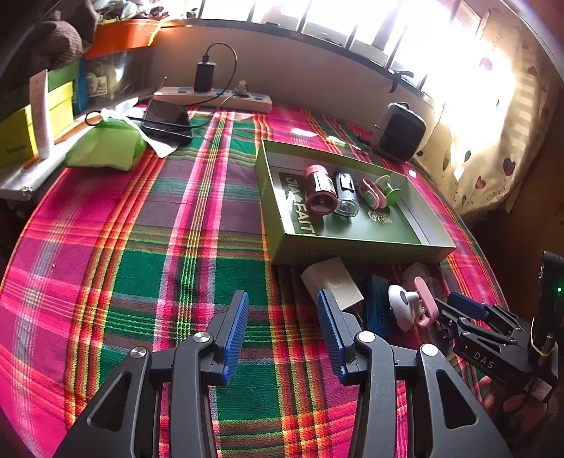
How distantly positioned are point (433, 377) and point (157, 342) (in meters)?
0.141

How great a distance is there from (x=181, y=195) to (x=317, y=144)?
0.262 m

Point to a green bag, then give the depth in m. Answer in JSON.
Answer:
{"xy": [105, 148], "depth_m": 0.156}

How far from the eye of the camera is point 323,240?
5.89 inches

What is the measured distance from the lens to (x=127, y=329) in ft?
0.338

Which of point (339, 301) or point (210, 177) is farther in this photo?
point (210, 177)

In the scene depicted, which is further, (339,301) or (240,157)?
(240,157)

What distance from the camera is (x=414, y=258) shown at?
0.203m

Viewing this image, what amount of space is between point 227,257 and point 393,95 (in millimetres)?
683

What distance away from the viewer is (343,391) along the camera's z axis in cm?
11.5

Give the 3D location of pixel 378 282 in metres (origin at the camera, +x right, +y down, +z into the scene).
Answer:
(0.081, 0.036, 0.167)

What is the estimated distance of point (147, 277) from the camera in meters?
0.130

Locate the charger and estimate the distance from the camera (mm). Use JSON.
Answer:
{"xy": [331, 282], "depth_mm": 147}

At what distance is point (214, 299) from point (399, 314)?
5.38 inches

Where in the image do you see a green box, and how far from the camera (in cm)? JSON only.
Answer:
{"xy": [353, 248], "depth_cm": 16.3}

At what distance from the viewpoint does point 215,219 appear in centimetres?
18.0

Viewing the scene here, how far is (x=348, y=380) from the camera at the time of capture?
0.064 m

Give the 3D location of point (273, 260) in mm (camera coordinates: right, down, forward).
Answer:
(-6, 15, 160)

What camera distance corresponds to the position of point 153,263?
13.8cm

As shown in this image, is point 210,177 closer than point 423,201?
Yes

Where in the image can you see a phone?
(165, 119)
